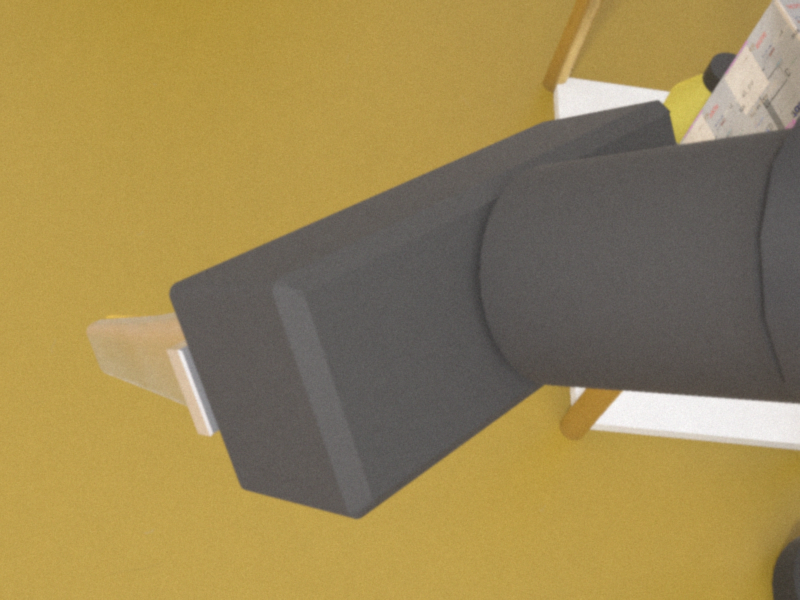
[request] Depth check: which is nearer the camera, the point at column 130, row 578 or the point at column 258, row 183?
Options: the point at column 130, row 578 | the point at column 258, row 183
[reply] the point at column 130, row 578
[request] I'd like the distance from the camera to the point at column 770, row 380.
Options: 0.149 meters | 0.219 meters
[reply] 0.149 meters
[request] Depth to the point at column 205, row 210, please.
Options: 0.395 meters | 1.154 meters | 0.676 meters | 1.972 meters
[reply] 0.676 meters
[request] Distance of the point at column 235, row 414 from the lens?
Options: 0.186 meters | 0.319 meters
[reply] 0.186 meters
